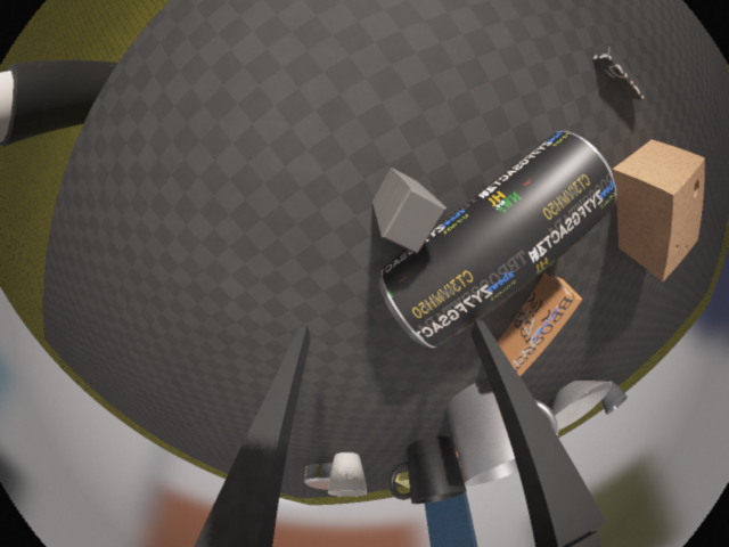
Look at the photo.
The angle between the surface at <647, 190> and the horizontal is 90°.
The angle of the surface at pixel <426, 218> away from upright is 90°.
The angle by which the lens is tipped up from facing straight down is 31°.
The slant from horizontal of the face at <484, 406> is 89°.
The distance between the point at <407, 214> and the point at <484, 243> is 3.9 cm.
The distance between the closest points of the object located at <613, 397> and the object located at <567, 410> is 7.7 cm.
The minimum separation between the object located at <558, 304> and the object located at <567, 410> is 14.5 cm.
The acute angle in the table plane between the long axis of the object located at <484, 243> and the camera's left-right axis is 42°.
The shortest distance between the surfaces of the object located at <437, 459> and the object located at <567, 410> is 12.7 cm.
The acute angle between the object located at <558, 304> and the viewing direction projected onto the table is 21°.
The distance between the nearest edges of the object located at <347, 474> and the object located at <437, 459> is 3.6 cm.
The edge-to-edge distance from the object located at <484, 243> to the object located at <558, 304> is 4.6 cm.
